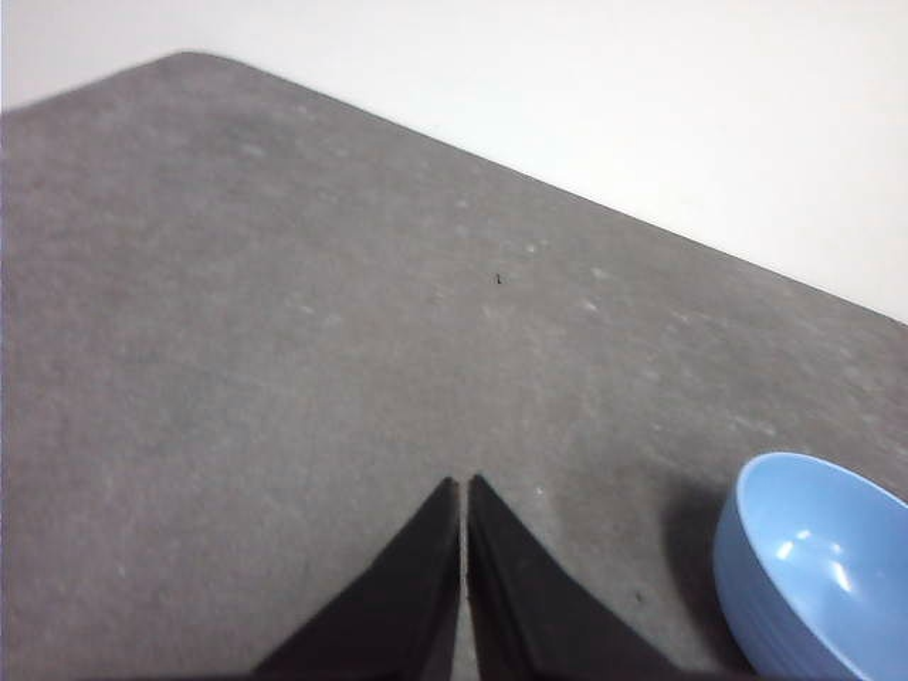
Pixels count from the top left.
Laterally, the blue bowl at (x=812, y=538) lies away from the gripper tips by 0.168 meters to the right.
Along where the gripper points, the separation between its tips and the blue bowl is 0.157 meters.
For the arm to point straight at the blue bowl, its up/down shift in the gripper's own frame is 0.129 meters down.
